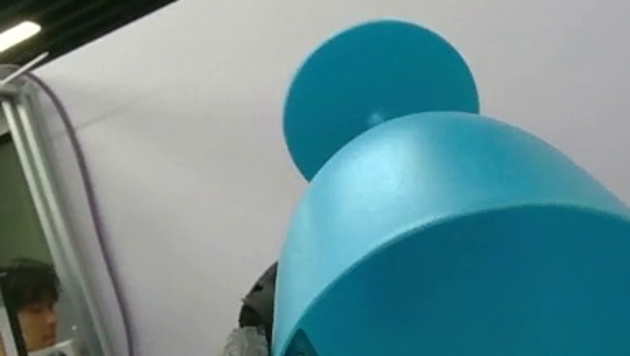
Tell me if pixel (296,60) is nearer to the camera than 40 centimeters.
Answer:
No
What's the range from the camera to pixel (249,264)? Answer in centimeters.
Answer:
Approx. 79.0 centimeters
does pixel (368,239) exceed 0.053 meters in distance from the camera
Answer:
Yes
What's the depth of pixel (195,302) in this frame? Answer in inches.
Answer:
Approx. 31.8 inches
